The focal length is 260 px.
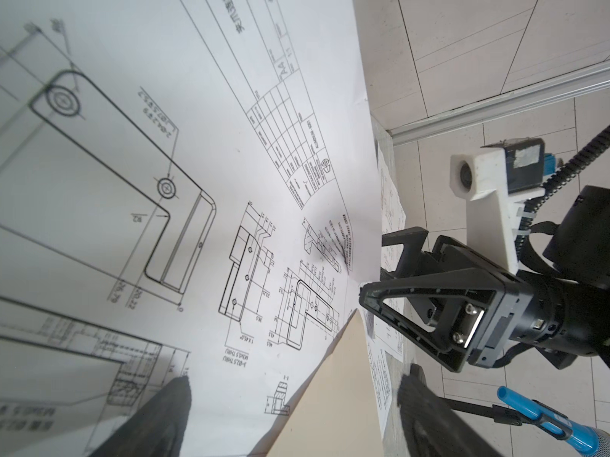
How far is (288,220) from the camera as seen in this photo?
16.6 centimetres

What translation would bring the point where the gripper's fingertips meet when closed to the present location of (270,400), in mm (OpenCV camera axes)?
(-15, 34, 46)

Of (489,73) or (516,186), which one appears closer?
(516,186)

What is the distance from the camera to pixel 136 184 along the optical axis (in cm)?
8.9

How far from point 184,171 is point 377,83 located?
1.231ft

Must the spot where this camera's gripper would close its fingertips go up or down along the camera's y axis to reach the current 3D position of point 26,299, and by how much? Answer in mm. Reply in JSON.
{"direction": "up", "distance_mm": 39}

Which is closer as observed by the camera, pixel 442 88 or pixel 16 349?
pixel 16 349

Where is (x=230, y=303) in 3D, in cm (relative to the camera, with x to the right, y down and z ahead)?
(-3.6, 3.4, 12.0)

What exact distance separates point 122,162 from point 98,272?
0.035 metres

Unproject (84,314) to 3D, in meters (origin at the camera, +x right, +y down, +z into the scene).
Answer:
(-0.066, 0.024, 0.072)

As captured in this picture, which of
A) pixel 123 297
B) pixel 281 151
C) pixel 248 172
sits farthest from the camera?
pixel 281 151

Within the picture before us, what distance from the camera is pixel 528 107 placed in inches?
20.55

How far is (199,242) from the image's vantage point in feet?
0.357

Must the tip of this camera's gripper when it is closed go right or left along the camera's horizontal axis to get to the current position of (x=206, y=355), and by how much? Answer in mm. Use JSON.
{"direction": "left", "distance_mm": 39}

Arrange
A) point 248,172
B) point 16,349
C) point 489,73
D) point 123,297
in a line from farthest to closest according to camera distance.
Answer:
point 489,73 > point 248,172 > point 123,297 > point 16,349

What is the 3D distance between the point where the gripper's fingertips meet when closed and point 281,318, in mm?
63

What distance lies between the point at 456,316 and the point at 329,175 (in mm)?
133

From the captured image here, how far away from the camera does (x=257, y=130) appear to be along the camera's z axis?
0.468 feet

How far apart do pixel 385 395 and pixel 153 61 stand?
38.1 cm

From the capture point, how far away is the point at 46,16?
0.073 meters

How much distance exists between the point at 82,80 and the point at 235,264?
8.3 centimetres

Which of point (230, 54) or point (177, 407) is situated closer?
point (177, 407)

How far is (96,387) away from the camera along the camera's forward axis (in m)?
0.072

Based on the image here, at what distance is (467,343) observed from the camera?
165 mm

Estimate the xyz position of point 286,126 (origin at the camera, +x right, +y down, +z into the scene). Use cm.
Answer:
(-1.2, -6.0, 16.4)

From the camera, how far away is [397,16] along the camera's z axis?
0.270m
